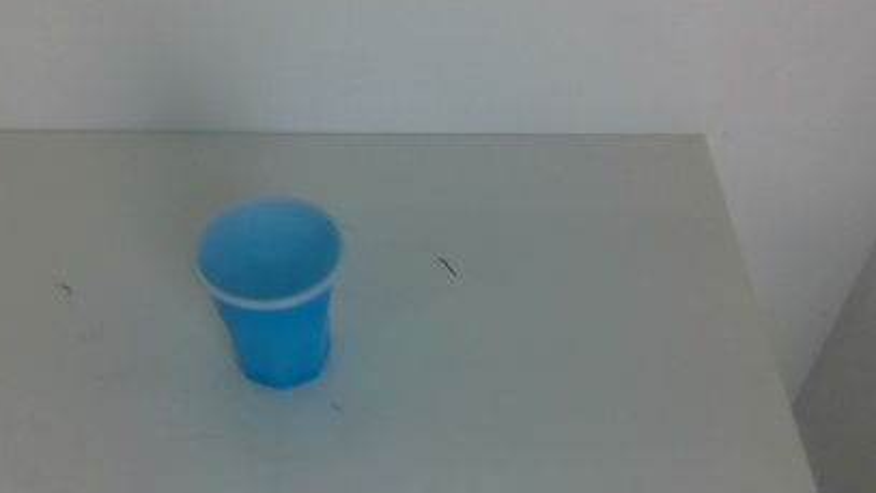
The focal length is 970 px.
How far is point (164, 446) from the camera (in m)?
0.471
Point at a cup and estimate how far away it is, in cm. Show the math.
Position in the image: (270, 248)
Endpoints: (253, 380), (274, 199)
Span in the image = √((274 − 253)² + (380 − 199)²) = 182 px
Actual span ≈ 9.0 cm
Depth = focal length × actual span ÷ span in the image = 970 × 9.0 ÷ 182 = 48.0 cm
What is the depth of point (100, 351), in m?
0.509
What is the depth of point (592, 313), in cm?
52.2
